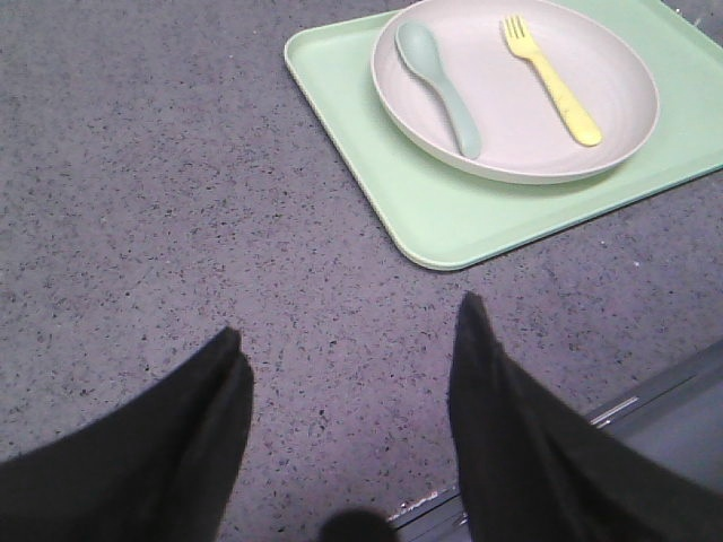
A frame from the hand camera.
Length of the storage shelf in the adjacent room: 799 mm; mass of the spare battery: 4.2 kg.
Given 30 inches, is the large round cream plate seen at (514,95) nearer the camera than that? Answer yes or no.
yes
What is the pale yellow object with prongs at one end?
A fork.
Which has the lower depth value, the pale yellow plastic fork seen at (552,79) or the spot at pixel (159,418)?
spot at pixel (159,418)
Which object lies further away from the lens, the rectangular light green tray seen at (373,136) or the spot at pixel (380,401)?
rectangular light green tray seen at (373,136)
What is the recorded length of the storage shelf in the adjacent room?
The recorded length of the storage shelf is 799 mm.
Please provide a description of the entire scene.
A light green rectangular tray rests on a dark speckled surface, and on it sits a pale round plate holding a spoon and a yellow fork. Two dark, blurred gripper fingers are visible at the bottom of the view. A smooth grey area lies beyond the edge of the surface at the lower right.
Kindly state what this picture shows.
The picture shows a gripper's dark fingers in front of a speckled surface on which a green tray holds a pale plate with two utensils.
